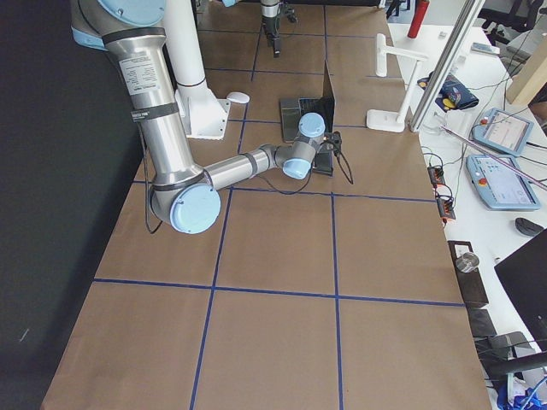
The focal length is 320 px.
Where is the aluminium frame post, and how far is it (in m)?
(463, 29), 1.053 m
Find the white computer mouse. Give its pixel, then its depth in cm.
(240, 97), 154.7 cm
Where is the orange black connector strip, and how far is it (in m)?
(446, 206), 1.283 m
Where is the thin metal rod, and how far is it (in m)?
(477, 145), 1.508 m
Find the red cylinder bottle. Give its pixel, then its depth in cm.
(420, 13), 200.9 cm
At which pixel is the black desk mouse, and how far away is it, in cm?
(524, 225), 124.9 cm
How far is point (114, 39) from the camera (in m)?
0.560
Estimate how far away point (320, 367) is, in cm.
89.2
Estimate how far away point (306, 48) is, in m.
1.858
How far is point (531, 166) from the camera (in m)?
1.459
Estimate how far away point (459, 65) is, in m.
1.936
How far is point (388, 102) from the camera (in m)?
1.567
